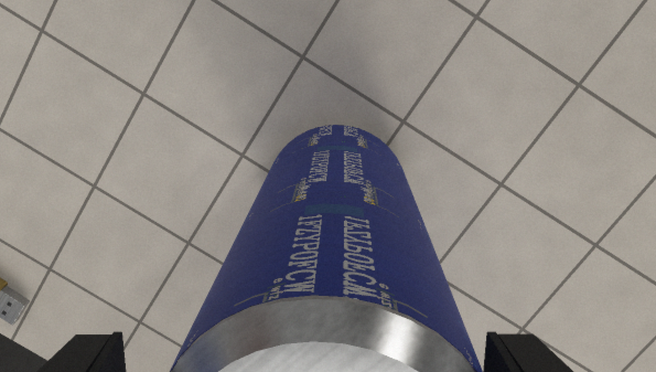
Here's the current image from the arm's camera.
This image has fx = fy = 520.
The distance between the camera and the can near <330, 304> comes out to 0.073 m.
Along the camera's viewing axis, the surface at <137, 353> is 0.231 m out.
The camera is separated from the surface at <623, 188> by 0.202 m.
